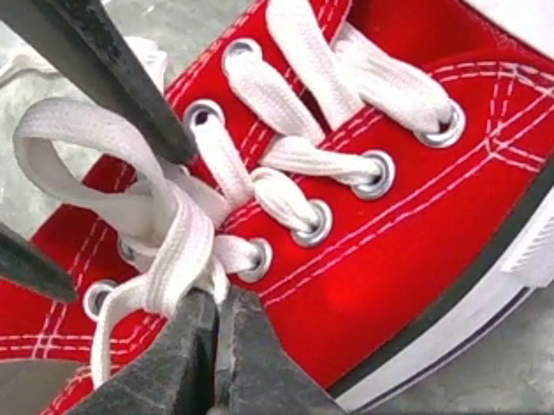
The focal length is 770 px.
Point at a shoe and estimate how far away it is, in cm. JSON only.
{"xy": [419, 104], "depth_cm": 14.6}
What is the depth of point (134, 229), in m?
0.159
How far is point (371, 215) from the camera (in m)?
0.148
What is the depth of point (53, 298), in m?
0.158
